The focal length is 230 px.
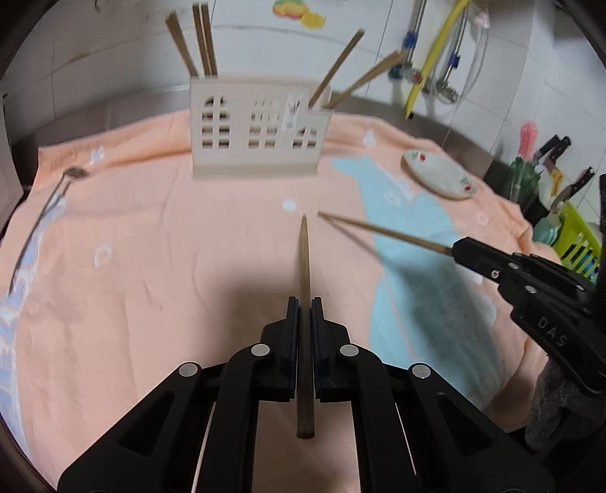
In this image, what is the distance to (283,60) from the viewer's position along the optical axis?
31.9 cm

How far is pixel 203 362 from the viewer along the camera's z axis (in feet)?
0.467

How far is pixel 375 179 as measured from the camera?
390 mm

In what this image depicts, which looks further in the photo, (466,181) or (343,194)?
(466,181)

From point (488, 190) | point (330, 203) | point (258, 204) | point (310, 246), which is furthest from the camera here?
point (488, 190)

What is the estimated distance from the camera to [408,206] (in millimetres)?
350

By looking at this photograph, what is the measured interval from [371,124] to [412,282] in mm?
365

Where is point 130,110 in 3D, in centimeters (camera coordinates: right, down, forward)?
(-29.3, -22.5, 26.0)

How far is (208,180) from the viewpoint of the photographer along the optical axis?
294 millimetres

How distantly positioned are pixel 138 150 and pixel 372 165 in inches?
17.14

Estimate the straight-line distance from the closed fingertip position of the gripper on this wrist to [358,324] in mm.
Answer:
83

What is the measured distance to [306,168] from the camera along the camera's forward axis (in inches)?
13.38

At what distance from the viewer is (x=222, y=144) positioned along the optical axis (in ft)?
0.879

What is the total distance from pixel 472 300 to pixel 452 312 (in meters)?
0.047

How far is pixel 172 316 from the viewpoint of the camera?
16.0 cm

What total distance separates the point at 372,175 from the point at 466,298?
26.7cm

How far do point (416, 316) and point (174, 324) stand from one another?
0.219m

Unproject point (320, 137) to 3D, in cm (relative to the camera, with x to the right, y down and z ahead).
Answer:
(2.3, -15.3, 30.9)

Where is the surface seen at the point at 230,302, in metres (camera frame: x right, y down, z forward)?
(-0.062, 0.047, 0.182)

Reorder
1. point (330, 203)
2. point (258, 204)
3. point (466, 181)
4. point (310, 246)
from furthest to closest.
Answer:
1. point (466, 181)
2. point (330, 203)
3. point (258, 204)
4. point (310, 246)

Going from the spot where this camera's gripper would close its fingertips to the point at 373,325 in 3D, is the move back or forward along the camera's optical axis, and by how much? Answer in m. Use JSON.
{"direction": "forward", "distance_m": 0.062}

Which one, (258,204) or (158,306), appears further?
(258,204)

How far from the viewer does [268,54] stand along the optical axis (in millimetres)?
303

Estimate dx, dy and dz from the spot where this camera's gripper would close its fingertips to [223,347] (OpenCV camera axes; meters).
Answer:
(-0.061, 0.042, 0.024)

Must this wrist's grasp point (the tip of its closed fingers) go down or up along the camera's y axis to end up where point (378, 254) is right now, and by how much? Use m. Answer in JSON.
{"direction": "up", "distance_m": 0.024}

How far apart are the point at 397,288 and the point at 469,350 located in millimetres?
111

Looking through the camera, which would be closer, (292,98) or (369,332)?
(369,332)
